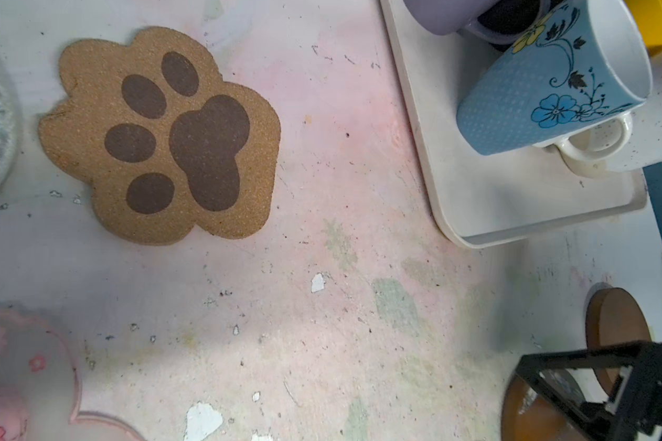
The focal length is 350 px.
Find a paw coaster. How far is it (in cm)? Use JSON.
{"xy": [168, 137], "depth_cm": 19.3}
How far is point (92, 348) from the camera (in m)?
0.16
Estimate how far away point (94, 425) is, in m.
0.16
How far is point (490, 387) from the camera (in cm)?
28.2
